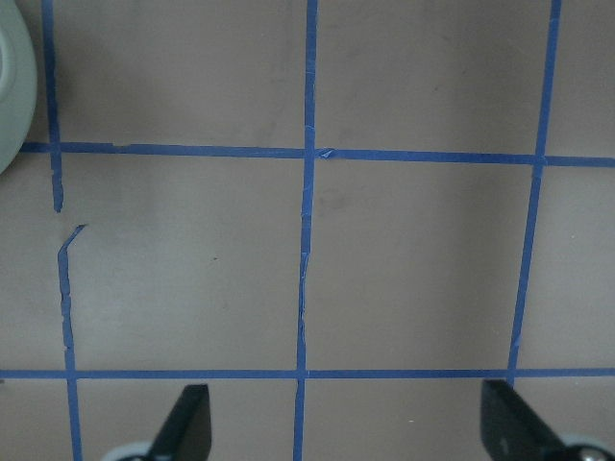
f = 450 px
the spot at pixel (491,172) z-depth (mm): 453
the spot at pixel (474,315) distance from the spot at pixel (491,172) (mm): 154
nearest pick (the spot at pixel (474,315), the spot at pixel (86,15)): spot at pixel (86,15)
